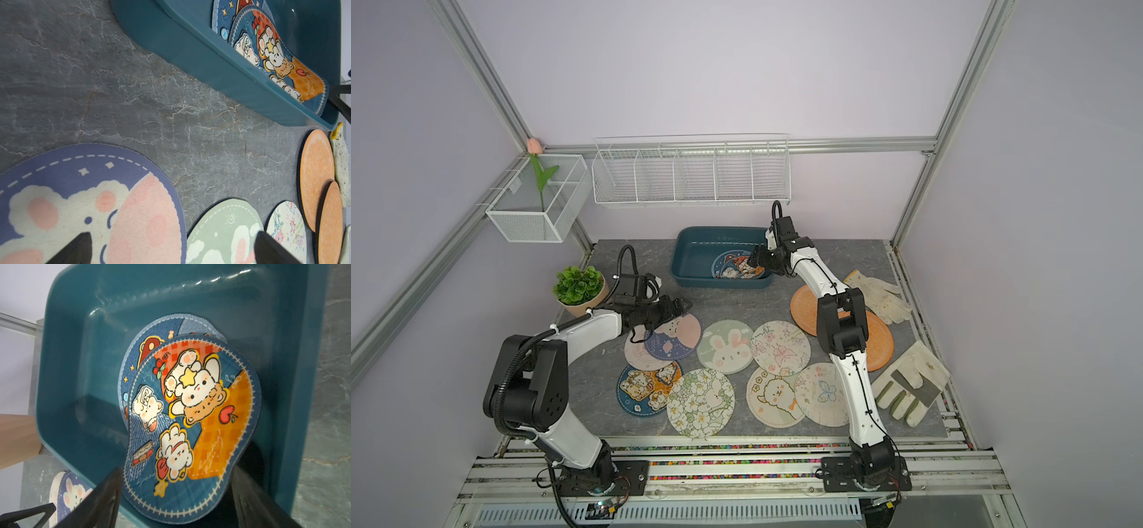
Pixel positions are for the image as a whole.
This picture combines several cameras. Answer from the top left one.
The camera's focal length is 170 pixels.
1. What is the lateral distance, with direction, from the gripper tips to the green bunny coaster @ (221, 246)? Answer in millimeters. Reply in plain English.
The horizontal offset in the image from the tool tip to the green bunny coaster @ (221, 246) is 66 millimeters to the right.
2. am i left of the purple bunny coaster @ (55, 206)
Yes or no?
No.
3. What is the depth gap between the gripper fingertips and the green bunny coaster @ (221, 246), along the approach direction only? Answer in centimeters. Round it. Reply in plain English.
The green bunny coaster @ (221, 246) lies ahead of the gripper tips, along the gripper axis, by 7 centimeters.
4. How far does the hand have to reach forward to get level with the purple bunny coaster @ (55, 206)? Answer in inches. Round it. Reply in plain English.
In the gripper's forward direction, the gap from the tips to the purple bunny coaster @ (55, 206) measures 1 inch.
